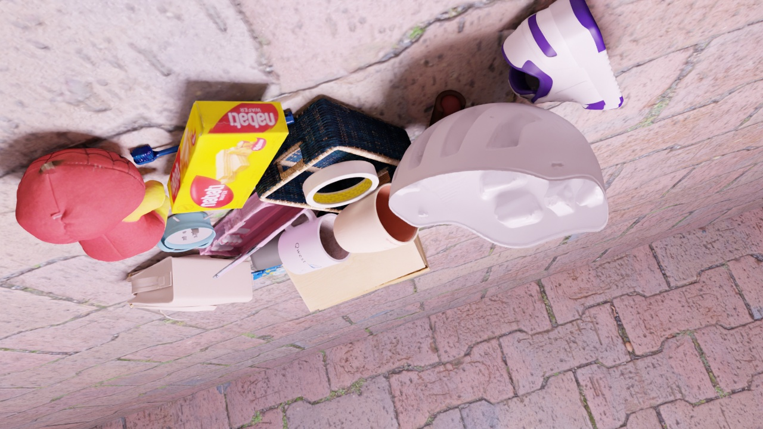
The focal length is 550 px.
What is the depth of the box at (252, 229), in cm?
87.8
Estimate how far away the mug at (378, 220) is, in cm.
76.7
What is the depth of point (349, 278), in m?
1.013
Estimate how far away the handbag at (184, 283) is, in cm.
101.8
